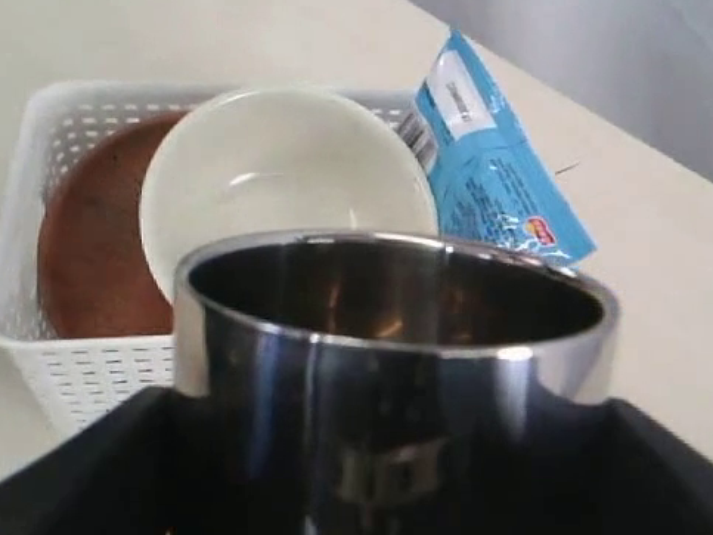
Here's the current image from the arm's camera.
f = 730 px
Need the farther of pixel column 225, row 45 and pixel column 186, row 294 from the camera.
The farther one is pixel column 225, row 45.
In terms of depth, which comes first from the camera: pixel column 564, row 451 or pixel column 371, row 133?
The closer one is pixel column 564, row 451.
What's the distance from my viewpoint to the steel cup @ column 388, row 380?
Roughly 8.3 cm.
Distance of pixel column 319, row 266 from the lens?
It's roughly 14.8 cm from the lens.
So which is further, pixel column 282, row 67 or pixel column 481, row 160?
Pixel column 282, row 67 is more distant.
